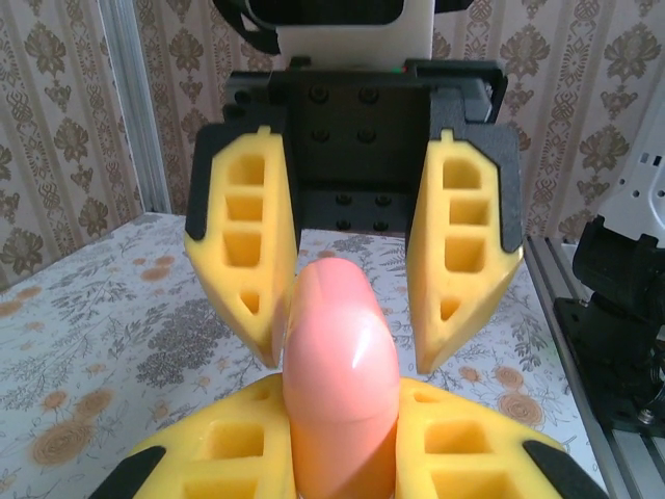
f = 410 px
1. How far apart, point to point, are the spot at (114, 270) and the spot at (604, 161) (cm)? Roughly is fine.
around 77 centimeters
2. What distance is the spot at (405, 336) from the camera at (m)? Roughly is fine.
around 0.46 meters
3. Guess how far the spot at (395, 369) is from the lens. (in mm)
around 71 millimeters
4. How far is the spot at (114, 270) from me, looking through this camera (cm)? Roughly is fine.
around 60 centimeters
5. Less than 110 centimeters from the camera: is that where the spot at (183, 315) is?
yes
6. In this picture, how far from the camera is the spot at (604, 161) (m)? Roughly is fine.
around 0.63 meters
